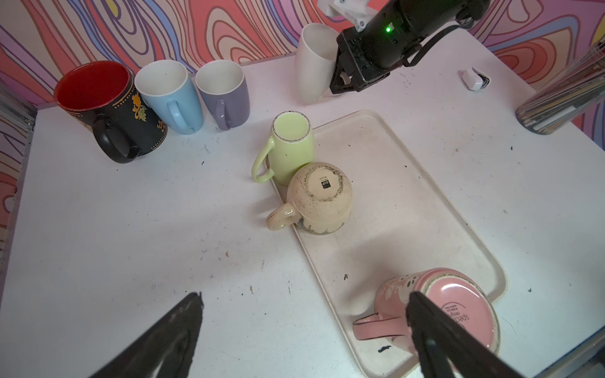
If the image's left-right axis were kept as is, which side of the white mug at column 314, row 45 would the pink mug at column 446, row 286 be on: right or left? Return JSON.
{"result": "right"}
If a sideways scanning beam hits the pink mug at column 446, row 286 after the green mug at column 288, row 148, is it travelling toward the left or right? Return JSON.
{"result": "right"}
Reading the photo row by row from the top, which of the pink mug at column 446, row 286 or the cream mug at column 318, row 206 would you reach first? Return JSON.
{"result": "the cream mug"}
